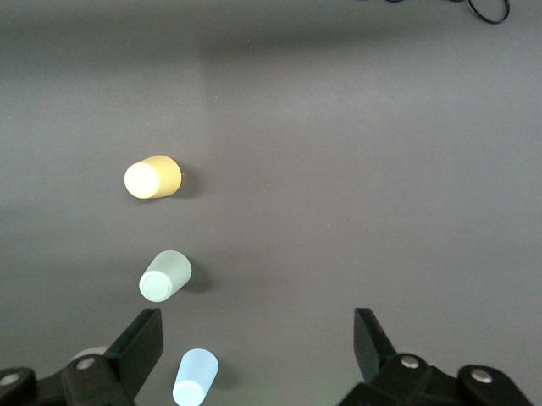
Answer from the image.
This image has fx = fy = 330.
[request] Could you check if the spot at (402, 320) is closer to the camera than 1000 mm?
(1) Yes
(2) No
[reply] (1) Yes
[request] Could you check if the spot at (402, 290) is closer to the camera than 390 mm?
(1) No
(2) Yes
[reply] (1) No
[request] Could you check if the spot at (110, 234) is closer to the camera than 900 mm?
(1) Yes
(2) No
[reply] (1) Yes
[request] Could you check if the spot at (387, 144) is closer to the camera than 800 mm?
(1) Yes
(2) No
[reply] (1) Yes
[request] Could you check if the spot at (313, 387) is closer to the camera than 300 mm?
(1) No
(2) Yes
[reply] (1) No
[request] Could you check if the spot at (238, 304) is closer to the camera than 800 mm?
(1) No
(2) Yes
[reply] (2) Yes
